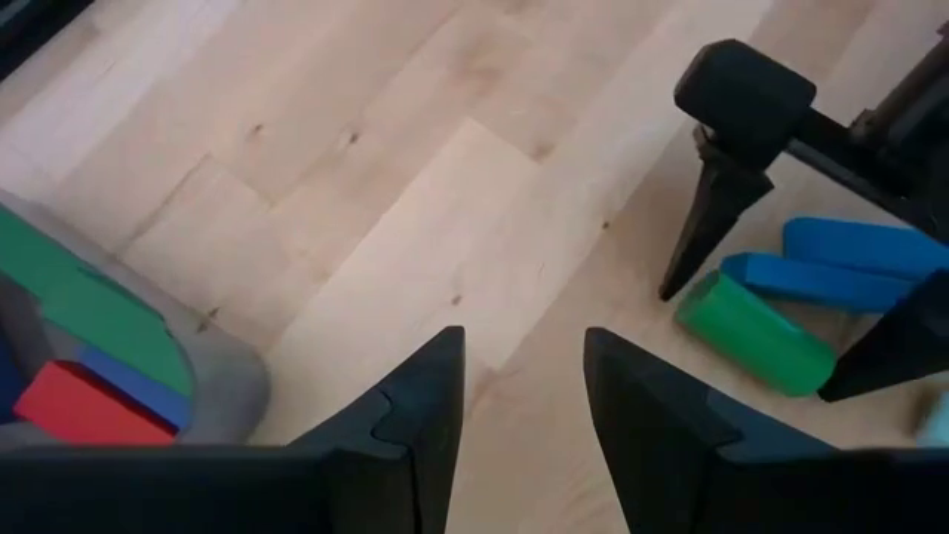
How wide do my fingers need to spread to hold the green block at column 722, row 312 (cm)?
2.8 cm
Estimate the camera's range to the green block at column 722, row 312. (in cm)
21.3 cm
